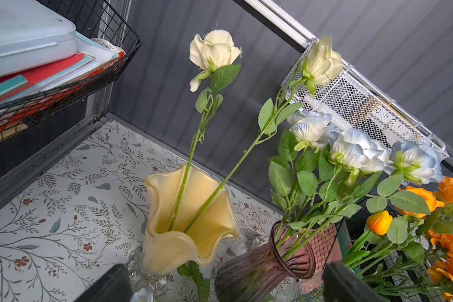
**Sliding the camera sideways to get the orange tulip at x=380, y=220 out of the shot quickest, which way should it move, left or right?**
left

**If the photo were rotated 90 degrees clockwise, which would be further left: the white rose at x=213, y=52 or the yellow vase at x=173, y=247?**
the yellow vase

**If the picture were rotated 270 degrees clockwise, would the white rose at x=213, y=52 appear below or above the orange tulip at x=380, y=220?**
below

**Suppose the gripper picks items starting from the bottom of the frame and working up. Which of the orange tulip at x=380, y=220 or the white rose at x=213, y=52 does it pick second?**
the white rose

